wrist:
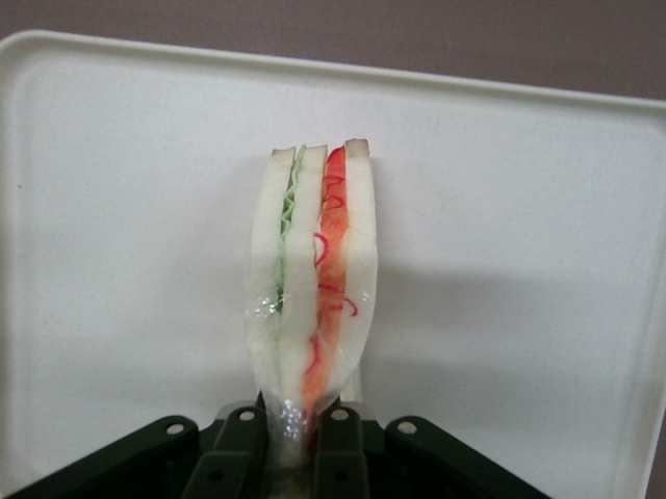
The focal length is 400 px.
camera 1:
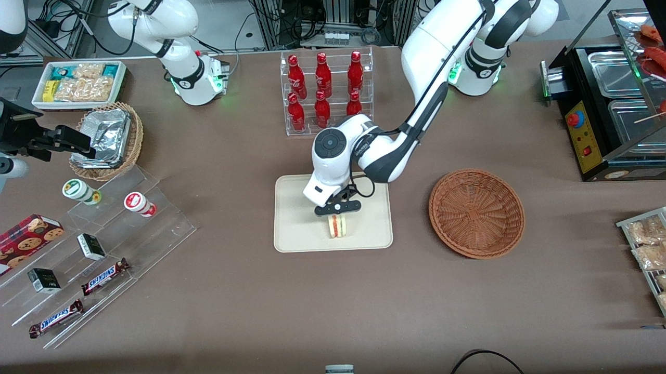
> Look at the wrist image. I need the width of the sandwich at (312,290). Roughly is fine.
44 mm
